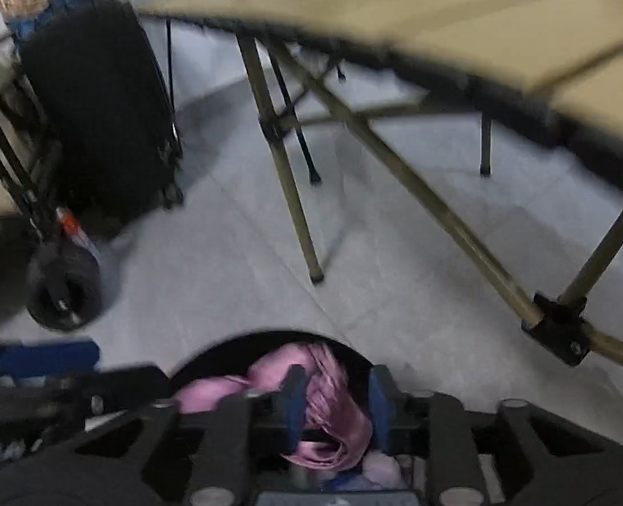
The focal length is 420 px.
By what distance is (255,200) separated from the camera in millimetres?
932

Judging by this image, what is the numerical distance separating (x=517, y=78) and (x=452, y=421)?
8.3 centimetres

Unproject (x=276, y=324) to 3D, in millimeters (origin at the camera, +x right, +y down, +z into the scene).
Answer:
(-57, 116, 681)

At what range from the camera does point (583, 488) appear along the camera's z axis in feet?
0.160

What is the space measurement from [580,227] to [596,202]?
91 millimetres

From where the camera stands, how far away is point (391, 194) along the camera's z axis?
0.836m

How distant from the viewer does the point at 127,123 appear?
0.817m

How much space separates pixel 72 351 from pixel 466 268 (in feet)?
1.981

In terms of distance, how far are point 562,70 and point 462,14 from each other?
2.40 inches

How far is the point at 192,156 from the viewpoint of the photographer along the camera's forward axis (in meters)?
1.164

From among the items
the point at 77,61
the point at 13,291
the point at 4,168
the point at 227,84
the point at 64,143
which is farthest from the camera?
the point at 227,84

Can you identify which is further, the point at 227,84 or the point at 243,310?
the point at 227,84

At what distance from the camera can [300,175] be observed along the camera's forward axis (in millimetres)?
957

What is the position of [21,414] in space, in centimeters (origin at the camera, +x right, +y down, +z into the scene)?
(-8.5, 4.5, 9.5)

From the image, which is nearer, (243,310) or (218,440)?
(218,440)

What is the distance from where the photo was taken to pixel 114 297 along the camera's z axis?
2.725 feet

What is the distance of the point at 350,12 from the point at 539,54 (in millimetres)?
89

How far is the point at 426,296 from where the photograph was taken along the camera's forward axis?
648 millimetres

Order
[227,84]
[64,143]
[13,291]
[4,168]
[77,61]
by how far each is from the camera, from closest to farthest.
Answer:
[4,168], [77,61], [64,143], [13,291], [227,84]

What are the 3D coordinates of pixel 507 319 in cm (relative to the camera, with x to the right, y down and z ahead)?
(29.2, 9.8, 57.9)

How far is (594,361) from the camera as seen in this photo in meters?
0.489

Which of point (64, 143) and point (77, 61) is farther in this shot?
point (64, 143)

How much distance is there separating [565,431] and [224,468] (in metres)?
0.069
